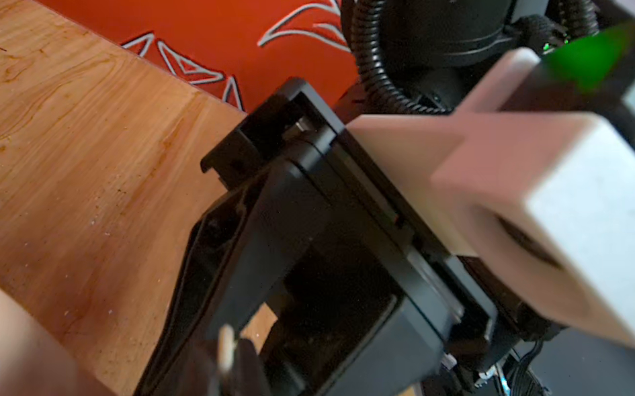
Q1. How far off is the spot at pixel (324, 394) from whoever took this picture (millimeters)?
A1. 144 mm.

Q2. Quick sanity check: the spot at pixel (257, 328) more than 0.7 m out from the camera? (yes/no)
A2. No.

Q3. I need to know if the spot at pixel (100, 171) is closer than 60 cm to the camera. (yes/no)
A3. Yes.

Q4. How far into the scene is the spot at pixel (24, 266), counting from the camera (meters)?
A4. 0.270 m.

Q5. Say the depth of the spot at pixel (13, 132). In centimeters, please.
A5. 33.5 cm.

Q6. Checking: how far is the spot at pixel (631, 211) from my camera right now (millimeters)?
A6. 92 mm.

